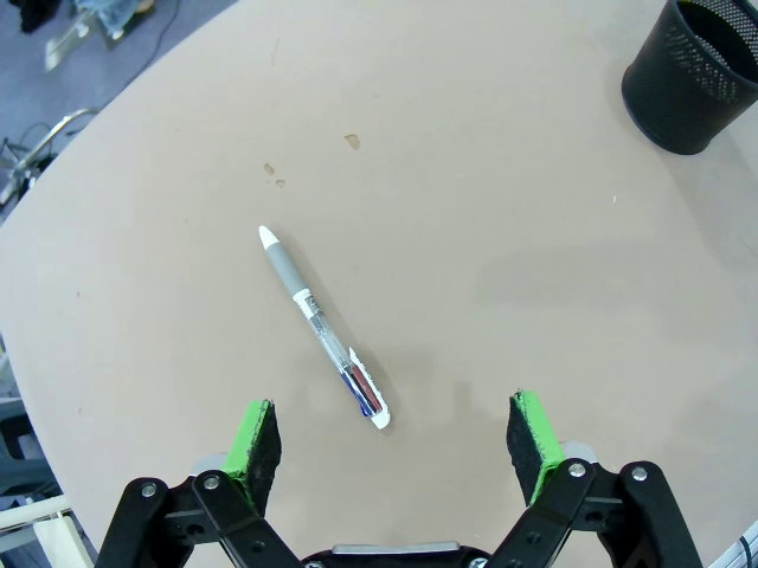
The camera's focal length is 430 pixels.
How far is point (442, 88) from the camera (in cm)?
25.9
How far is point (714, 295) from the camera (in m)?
0.22
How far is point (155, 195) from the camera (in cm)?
28.0
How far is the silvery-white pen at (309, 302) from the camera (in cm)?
25.4
